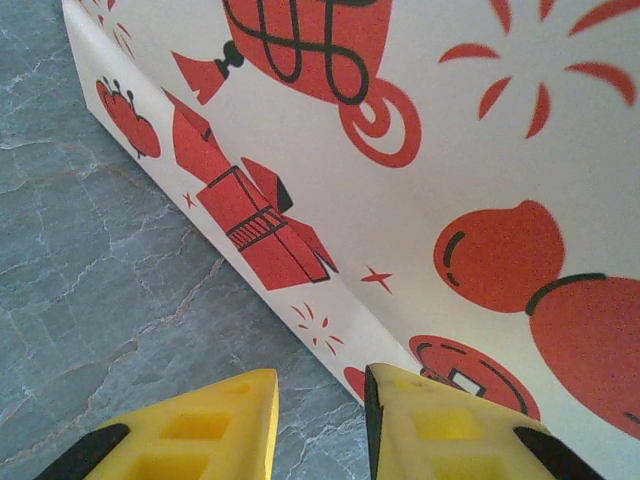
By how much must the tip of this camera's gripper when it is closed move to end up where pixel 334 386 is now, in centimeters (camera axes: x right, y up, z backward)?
(0.7, -2.8, -7.6)

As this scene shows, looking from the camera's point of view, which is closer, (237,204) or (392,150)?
(392,150)

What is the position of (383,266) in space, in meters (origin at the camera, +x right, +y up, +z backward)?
(0.017, -0.006, -0.099)

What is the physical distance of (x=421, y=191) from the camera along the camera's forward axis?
7.6 centimetres

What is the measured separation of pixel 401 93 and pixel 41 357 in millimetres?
152

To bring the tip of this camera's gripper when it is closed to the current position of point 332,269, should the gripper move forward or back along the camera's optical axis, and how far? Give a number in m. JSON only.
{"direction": "forward", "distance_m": 0.023}

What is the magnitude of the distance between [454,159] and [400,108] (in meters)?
0.013

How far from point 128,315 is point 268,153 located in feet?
0.316

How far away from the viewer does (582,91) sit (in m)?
0.050

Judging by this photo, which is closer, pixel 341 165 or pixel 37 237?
pixel 341 165

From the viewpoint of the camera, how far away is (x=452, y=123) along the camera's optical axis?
0.208 feet

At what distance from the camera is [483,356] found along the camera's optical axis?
9.3 cm

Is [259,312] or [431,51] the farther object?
[259,312]

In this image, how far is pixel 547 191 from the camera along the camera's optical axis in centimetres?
6.0

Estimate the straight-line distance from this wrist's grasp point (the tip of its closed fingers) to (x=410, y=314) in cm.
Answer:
3.0

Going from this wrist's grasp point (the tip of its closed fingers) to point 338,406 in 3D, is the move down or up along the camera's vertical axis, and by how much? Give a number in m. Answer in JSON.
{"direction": "down", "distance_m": 0.036}

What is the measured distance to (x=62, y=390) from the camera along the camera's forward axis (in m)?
0.140

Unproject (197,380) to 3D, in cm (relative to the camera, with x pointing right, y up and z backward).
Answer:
(-4.6, -5.5, -15.4)

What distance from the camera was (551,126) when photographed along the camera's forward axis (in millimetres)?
55

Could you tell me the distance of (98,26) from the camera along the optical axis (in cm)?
12.6

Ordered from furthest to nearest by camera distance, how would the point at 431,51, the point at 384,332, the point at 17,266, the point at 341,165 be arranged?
the point at 17,266
the point at 384,332
the point at 341,165
the point at 431,51

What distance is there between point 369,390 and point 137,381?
0.104m

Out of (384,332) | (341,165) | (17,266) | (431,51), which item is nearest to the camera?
(431,51)

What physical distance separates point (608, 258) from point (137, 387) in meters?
0.151

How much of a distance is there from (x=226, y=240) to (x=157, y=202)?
0.043 metres

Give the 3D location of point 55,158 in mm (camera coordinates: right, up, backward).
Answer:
(-111, 35, -167)

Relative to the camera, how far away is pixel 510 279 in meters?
0.076
